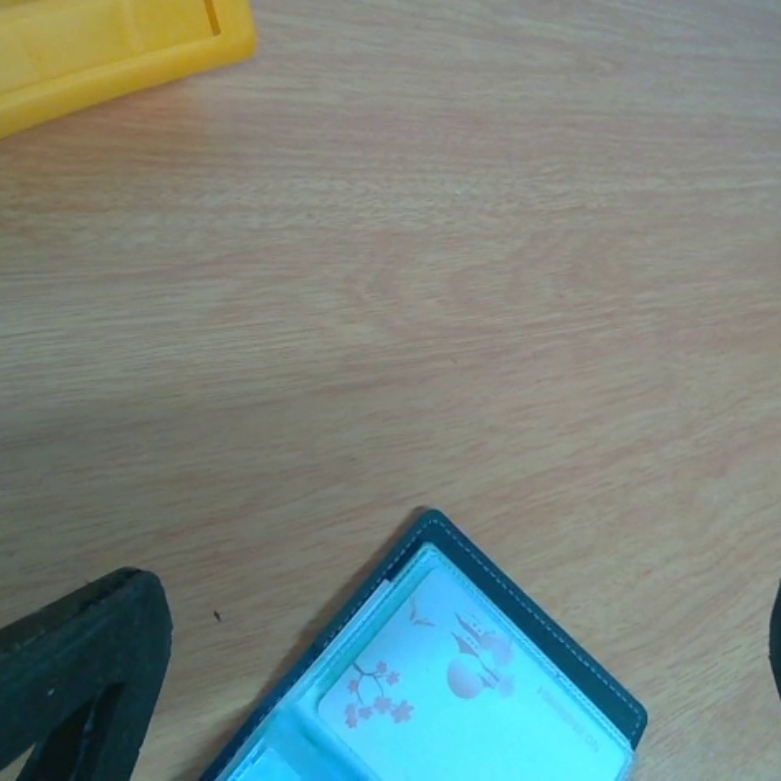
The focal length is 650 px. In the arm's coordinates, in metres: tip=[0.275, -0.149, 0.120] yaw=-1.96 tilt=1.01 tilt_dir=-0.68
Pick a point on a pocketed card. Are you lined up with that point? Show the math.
Pocketed card: at (440, 677)
Spot straight below the gripper: (311, 659)
Error right in the image ≈ 0.038 m
Error up in the image ≈ -0.003 m
Image right, in the arm's axes = (cos(yaw), sin(yaw)) = (cos(-1.96), sin(-1.96)) = (-0.379, -0.925)
Image up, in the arm's axes = (-sin(yaw), cos(yaw)) = (0.925, -0.379)
Move = error right × image right + error up × image up = 0.038 × (-0.379, -0.925) + (-0.003) × (0.925, -0.379) = (-0.017, -0.034) m
Target = tip + move = (0.275, -0.149) + (-0.017, -0.034) = (0.258, -0.183) m
Distance to move = √((-0.017)² + (-0.034)²) = 0.038 m
Lined up (within 0.02 m)? 0.038 ≥ 0.02, so no
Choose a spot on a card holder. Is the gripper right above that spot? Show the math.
Card holder: at (284, 740)
Spot straight below the gripper: (311, 659)
Error right in the image ≈ -0.005 m
Error up in the image ≈ -0.019 m
Image right, in the arm's axes = (cos(yaw), sin(yaw)) = (cos(-1.96), sin(-1.96)) = (-0.379, -0.925)
Image up, in the arm's axes = (-sin(yaw), cos(yaw)) = (0.925, -0.379)
Move = error right × image right + error up × image up = -0.005 × (-0.379, -0.925) + (-0.019) × (0.925, -0.379) = (-0.016, 0.012) m
Target = tip + move = (0.275, -0.149) + (-0.016, 0.012) = (0.259, -0.137) m
Distance to move = √((-0.016)² + 0.012²) = 0.02000 m
Lined up (within 0.02 m)? 0.02000 ≥ 0.02, so no
